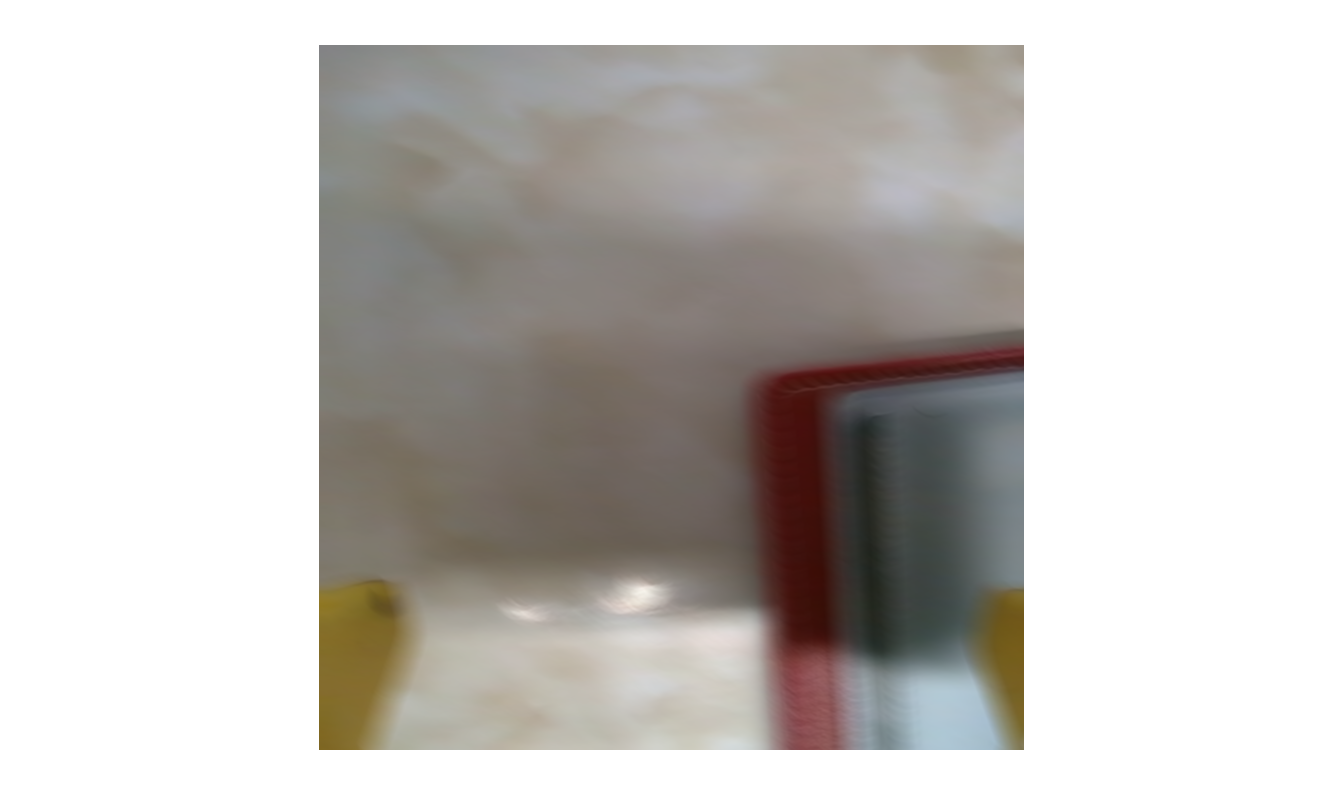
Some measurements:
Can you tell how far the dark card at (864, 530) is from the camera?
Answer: The dark card at (864, 530) sits about 106 mm away.
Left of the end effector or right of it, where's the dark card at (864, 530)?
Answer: Right, judging by the image.
